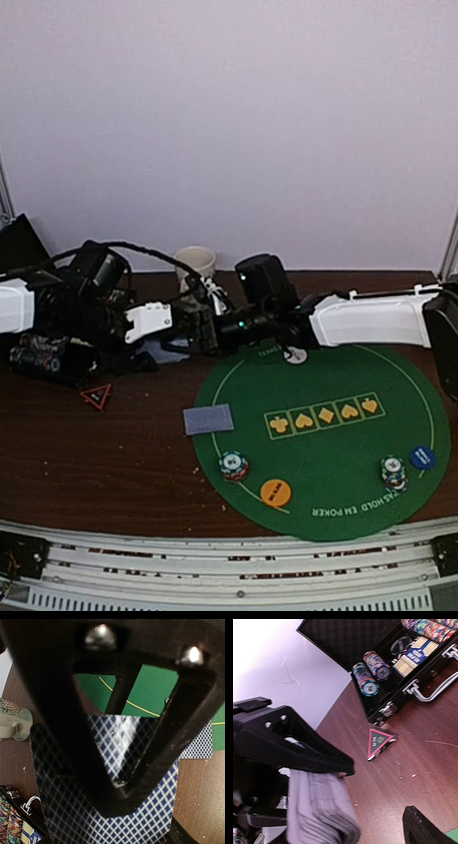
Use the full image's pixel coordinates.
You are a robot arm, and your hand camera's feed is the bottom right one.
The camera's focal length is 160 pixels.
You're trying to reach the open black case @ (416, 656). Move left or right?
Right.
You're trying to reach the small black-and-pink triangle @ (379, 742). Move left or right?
Right.
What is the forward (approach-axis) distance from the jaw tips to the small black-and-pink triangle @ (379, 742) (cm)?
About 18.7cm along the axis.
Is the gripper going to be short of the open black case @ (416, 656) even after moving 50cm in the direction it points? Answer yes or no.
no
